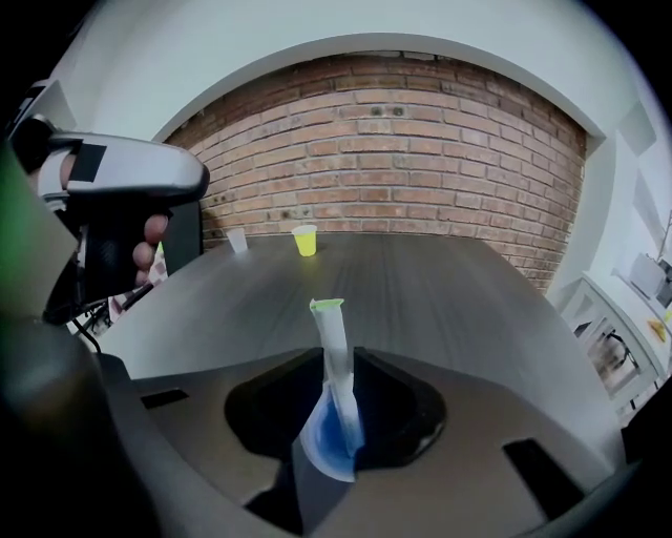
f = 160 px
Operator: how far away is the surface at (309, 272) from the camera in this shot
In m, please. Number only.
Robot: 0.391
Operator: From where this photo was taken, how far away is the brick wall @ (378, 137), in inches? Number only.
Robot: 16.8
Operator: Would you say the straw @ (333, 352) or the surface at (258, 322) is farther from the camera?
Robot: surface at (258, 322)
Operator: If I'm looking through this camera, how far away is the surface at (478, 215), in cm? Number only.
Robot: 47.1
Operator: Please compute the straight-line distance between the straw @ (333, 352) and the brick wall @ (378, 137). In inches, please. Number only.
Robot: 24.0
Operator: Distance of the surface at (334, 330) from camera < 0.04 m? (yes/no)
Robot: No.
